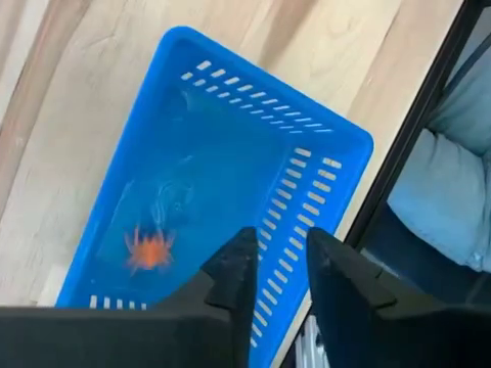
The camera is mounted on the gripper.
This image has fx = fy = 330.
How big is the sideways gap from the hand to the orange spider @ (147, 248), and which way in inches? Tell me briefly. -> 2.9 in left or so.
wrist view, how much up or down to line the jaws with the orange spider @ (147, 248) in inches? Answer in a sentence. -> Shift 1.8 in down to line up.
How far in front of the tool tip does the orange spider @ (147, 248) sit along the approach axis, ignoring sideways offset in inches? Tell me briefly. -> About 3.0 in, forward only.
